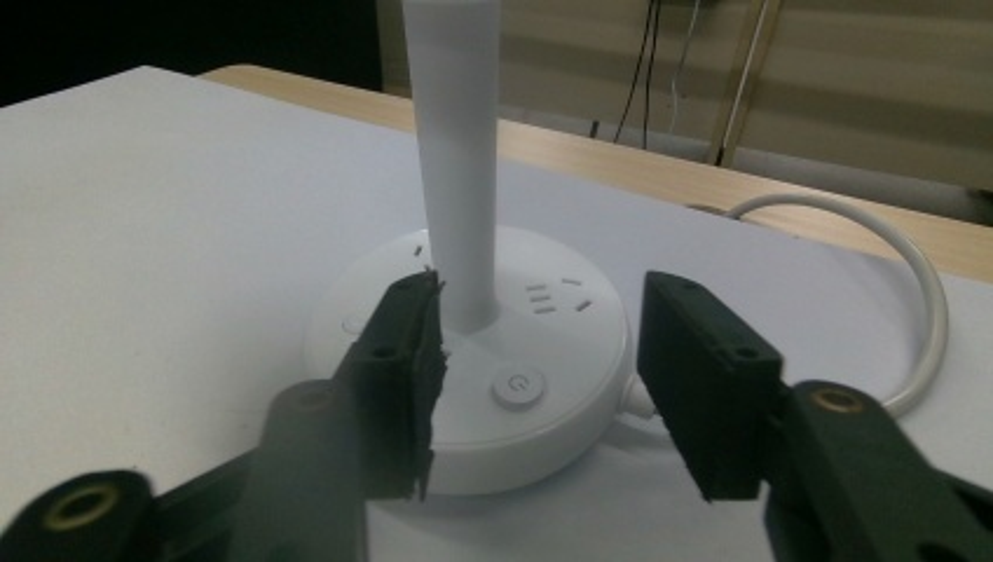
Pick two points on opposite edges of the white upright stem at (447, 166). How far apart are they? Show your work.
Real span ≈ 2.1 cm
Edge pixels: (420, 166), (495, 166)
Span in pixels = 495 − 420 = 75 px
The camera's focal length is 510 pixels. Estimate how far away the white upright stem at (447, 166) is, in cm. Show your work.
Distance = focal length × real span / span in pixels = 510 × 2.1 / 75 = 14.3 cm
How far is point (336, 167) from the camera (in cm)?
32.9
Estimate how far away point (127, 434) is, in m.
0.178
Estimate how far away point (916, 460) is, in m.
0.055
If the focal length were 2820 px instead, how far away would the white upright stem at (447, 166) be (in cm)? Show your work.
Distance = focal length × real span / span in pixels = 2820 × 2.1 / 75 = 79.0 cm
